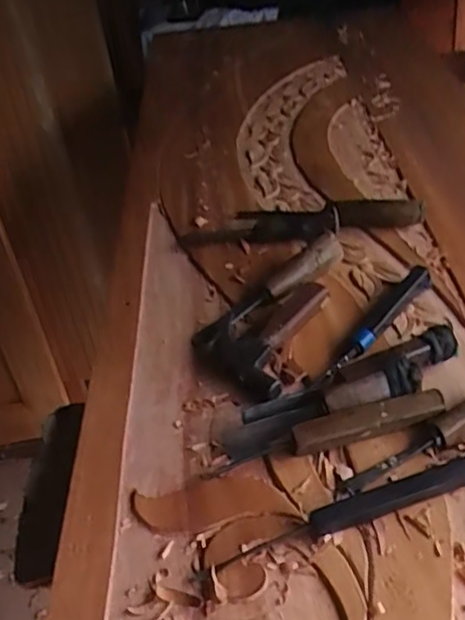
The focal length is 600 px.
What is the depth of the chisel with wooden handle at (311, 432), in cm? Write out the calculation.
Edges: (223, 449), (443, 400)
Physical span: about 19.9 cm
Apparent span = sqrt((443 - 223)^2 + (449 - 400)^2) = 225 px
Depth = focal length * physical span / apparent span = 600 * 19.9 / 225 = 53.1 cm
